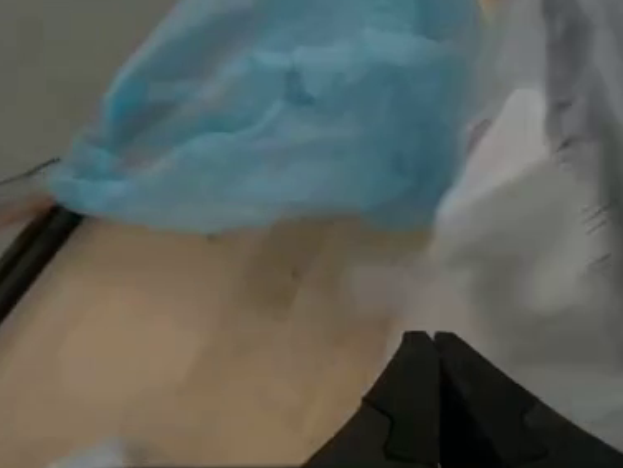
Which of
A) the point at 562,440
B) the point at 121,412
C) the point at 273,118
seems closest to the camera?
the point at 562,440

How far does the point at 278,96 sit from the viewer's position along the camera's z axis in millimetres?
307

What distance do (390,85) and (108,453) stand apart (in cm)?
24.3

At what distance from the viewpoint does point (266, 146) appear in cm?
30.1

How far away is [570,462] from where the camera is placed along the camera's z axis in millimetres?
53

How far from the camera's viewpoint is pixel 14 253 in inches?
15.41

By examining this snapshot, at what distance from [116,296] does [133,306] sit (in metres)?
0.014

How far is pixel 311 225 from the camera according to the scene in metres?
0.436

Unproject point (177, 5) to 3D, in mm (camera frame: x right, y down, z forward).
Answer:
(-72, -126, 317)

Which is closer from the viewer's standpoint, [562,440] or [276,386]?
[562,440]

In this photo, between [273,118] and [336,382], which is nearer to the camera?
[273,118]

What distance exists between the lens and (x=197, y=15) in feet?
1.040

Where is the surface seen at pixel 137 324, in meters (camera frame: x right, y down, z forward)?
(-0.119, 0.064, 0.390)

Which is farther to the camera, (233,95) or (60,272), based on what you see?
(60,272)

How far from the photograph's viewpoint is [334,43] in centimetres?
30.8

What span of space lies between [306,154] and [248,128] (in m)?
0.035

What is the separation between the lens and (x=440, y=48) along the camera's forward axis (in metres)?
0.305

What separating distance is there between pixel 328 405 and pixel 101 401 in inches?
5.84

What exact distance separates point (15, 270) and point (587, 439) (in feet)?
1.323

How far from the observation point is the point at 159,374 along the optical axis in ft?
1.236

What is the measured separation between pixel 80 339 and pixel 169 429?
0.281 ft

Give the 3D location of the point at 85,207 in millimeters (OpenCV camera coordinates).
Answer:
(-132, -15, 340)

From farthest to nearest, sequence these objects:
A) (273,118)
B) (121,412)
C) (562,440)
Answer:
1. (121,412)
2. (273,118)
3. (562,440)
